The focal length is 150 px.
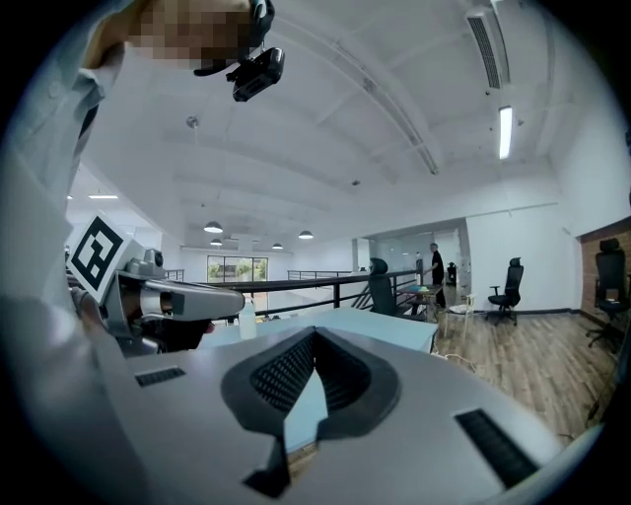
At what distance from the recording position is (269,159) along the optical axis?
9.786 ft

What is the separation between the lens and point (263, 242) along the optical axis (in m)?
5.951

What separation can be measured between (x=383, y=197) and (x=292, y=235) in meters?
3.814

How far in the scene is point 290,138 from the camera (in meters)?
2.510

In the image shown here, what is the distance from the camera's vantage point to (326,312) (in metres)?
1.198

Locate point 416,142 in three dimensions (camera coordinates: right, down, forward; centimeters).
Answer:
(193.6, -221.5, 217.1)

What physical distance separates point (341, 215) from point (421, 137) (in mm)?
3525

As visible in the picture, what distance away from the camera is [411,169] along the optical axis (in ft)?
10.476

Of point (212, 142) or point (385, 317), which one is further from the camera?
point (212, 142)

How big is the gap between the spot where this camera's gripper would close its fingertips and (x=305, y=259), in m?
5.861

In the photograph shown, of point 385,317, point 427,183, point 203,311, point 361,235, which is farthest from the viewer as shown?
point 361,235

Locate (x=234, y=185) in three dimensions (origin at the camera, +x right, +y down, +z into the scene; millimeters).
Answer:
(-2386, -2008, 3725)

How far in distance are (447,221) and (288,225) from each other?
18.171 ft

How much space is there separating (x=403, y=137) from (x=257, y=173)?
3.467 metres

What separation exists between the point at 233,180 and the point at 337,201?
343.2 cm

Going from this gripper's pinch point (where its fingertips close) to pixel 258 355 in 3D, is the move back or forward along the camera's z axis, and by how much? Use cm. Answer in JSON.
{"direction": "back", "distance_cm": 4.2}

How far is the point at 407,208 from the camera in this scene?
11.640ft

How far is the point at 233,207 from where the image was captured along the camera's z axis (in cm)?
454.3

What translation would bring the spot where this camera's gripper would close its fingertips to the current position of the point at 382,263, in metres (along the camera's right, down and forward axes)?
(0.685, 0.031, 1.382)

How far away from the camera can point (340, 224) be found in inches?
208.92

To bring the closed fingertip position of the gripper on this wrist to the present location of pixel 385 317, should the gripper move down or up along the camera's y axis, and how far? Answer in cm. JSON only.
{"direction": "down", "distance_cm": 40.5}

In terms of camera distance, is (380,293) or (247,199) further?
(247,199)

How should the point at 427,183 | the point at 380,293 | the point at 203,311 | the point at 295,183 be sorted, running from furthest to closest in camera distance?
the point at 295,183
the point at 427,183
the point at 380,293
the point at 203,311

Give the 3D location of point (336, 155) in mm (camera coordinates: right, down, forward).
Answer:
(440, -2290, 3004)

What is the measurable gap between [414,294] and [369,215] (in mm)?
3179

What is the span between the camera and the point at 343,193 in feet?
15.115

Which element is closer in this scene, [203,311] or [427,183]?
[203,311]
